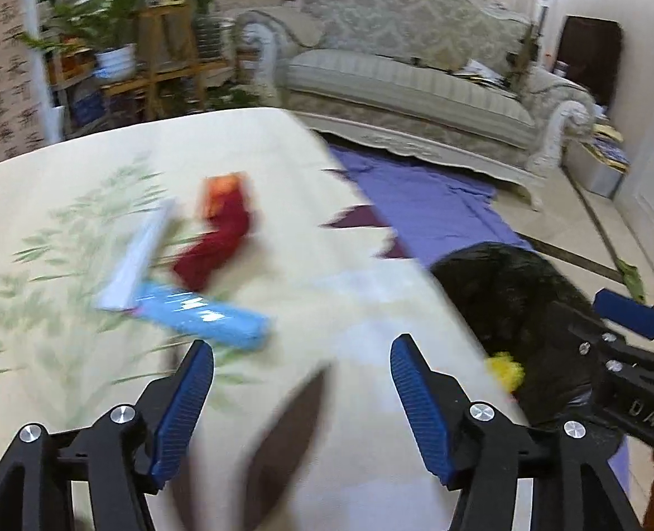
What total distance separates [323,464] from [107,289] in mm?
156

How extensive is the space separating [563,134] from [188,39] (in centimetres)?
177.0

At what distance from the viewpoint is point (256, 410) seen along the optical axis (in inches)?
5.61

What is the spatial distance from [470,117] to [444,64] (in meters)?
0.642

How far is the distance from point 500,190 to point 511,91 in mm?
565

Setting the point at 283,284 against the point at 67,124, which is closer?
the point at 283,284

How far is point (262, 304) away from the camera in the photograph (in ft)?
0.607

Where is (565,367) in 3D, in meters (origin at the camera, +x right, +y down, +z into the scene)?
(0.288, 0.122, 0.324)

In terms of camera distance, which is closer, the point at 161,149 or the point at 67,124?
the point at 161,149

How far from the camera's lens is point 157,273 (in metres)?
0.191

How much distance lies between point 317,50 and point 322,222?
166.4 cm

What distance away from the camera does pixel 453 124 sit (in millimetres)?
1438

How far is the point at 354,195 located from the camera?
0.271m

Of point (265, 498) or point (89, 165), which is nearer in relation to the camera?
point (265, 498)

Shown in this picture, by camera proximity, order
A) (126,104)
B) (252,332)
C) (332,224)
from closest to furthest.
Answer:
(252,332), (332,224), (126,104)

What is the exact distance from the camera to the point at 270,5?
9.598 ft

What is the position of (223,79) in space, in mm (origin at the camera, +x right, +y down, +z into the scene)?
(-828, -1536, 2429)

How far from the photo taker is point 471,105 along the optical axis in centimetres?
134.7

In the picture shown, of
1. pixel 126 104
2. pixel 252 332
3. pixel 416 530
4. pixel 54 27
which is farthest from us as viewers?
pixel 126 104

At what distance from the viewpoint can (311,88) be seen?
150.5cm

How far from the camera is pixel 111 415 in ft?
0.221

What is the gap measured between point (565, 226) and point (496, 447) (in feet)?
6.405

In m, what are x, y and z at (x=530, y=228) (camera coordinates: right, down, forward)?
(0.991, -0.171, 1.446)
